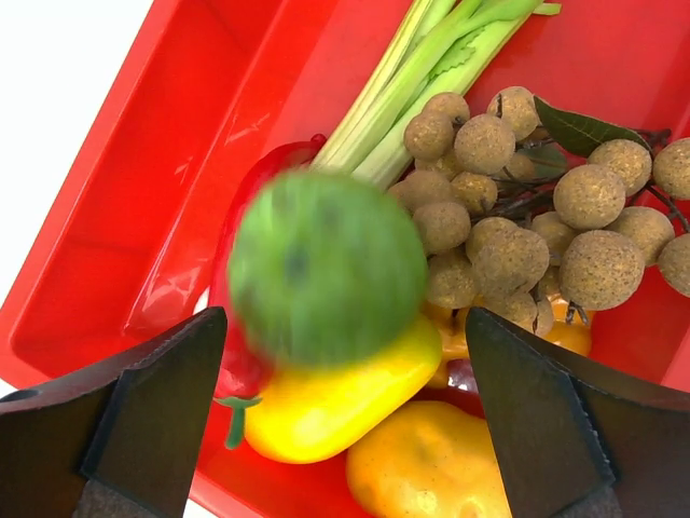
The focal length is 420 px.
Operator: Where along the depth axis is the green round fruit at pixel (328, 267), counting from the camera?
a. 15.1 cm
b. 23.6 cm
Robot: a
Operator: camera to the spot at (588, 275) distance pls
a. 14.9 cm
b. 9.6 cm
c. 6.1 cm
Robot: a
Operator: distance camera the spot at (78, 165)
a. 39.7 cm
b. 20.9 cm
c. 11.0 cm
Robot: b
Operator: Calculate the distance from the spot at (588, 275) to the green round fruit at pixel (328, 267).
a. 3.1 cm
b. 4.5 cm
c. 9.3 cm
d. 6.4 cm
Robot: c
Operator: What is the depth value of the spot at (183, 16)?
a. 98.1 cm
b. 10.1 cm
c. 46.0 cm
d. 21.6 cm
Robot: d
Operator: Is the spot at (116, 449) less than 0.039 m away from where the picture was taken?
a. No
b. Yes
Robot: a
